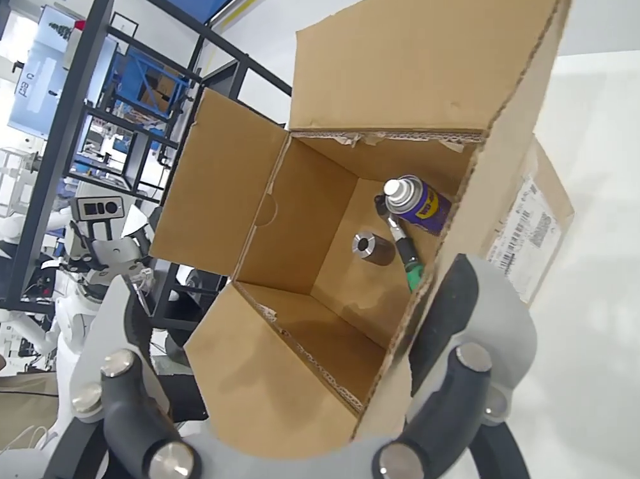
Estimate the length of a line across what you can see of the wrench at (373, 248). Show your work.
Actual size: about 6.0 cm
Edge pixels: (353, 239), (393, 258)
Apparent size = sqrt((393 - 353)^2 + (258 - 239)^2) = 44 px
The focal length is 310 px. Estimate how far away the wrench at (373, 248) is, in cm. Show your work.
Depth = focal length * actual size / apparent size = 310 * 6.0 / 44 = 42.3 cm
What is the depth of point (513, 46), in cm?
19.8
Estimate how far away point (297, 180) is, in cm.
44.0
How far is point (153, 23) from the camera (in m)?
3.15
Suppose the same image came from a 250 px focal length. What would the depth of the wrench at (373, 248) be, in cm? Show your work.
Depth = focal length * actual size / apparent size = 250 * 6.0 / 44 = 34.1 cm
